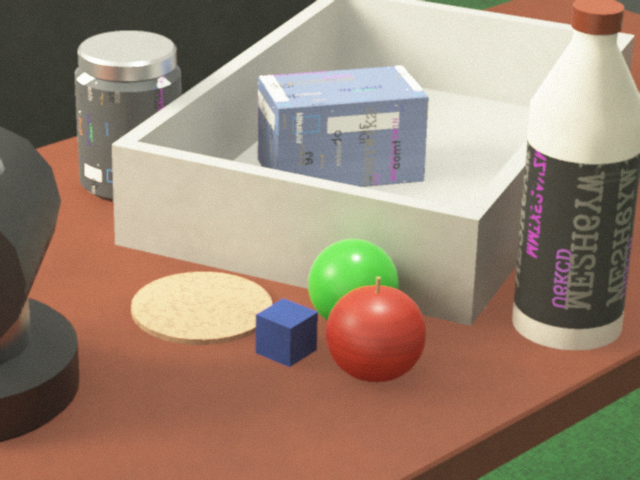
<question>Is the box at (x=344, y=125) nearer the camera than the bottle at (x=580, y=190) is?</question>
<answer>no</answer>
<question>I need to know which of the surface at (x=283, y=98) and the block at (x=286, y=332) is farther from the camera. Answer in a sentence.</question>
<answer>I'd go with the surface at (x=283, y=98).</answer>
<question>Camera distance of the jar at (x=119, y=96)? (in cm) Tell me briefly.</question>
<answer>About 120.0 cm.</answer>
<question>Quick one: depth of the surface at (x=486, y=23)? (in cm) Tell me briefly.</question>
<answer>Close to 140.6 cm.</answer>
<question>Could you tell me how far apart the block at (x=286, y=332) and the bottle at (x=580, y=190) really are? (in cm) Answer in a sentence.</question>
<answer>The distance is about 19.5 cm.</answer>
